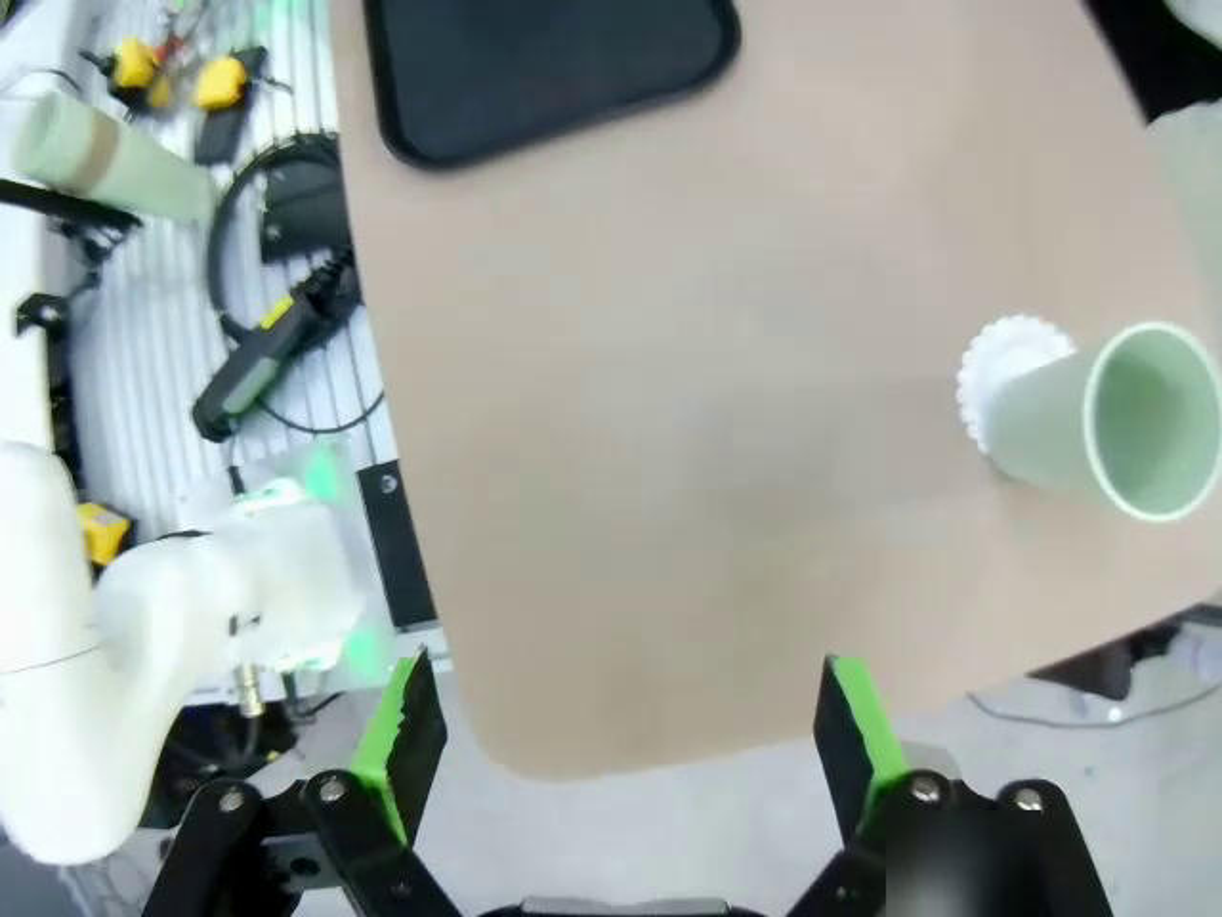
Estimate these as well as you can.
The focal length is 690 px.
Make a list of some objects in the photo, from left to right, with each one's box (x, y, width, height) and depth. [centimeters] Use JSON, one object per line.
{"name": "black tray", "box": [365, 0, 376, 168], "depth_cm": 43.4}
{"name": "white scalloped coaster", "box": [957, 315, 120, 140], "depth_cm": 38.9}
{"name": "light green cup", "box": [983, 323, 239, 199], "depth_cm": 29.6}

